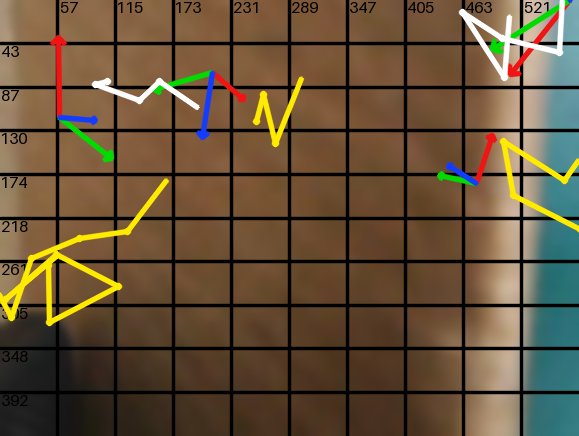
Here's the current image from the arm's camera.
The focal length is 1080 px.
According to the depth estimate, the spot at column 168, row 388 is 114 mm from the camera.
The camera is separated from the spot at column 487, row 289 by 67 mm.
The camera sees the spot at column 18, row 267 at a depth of 175 mm.
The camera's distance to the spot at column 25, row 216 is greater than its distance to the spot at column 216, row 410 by 63 mm.
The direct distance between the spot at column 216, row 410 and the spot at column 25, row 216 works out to 73 mm.
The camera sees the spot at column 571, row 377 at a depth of 176 mm.
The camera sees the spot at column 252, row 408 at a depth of 96 mm.
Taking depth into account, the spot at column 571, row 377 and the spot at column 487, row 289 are 115 mm apart.
